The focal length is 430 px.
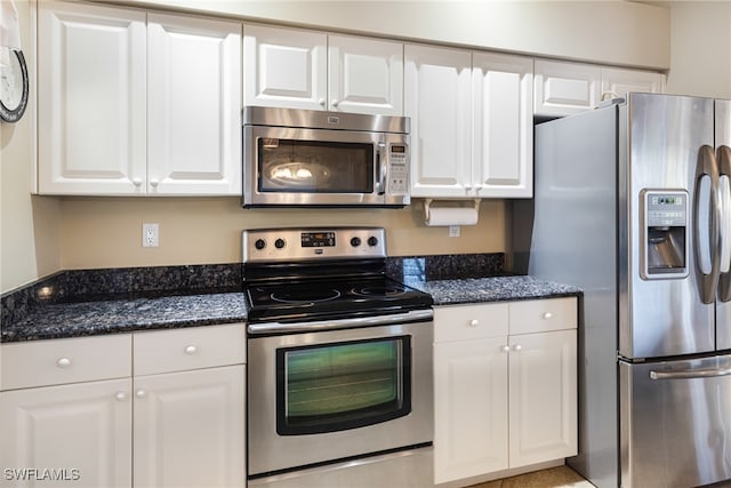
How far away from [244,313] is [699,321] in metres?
1.97

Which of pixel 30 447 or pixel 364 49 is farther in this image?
pixel 364 49

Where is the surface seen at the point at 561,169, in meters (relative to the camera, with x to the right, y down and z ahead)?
(1.02, -0.39, 2.24)

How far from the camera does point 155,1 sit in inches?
70.4

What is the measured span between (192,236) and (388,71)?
1286 mm

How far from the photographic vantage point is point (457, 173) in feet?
7.49

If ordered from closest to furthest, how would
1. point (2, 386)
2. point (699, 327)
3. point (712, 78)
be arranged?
point (2, 386) → point (699, 327) → point (712, 78)

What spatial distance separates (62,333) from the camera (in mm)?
1434

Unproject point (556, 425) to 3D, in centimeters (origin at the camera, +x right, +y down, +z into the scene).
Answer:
(94, 89, 211)

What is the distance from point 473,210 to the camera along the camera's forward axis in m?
2.51

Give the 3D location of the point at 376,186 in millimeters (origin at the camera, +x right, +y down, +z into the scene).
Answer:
(53, -281, 2117)

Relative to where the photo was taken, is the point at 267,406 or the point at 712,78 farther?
the point at 712,78

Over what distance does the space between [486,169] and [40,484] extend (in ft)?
7.52

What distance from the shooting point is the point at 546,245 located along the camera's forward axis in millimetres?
2352

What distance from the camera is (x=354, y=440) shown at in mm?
1782

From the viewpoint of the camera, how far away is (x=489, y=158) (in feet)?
7.64

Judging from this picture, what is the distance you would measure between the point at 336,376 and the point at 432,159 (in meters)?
1.19

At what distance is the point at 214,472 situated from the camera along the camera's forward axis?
5.31 ft

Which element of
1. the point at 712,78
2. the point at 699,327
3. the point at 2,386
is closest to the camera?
the point at 2,386

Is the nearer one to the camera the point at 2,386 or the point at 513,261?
the point at 2,386

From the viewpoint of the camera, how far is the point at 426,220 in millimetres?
2463

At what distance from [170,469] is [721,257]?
2423mm

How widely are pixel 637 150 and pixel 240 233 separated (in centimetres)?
189
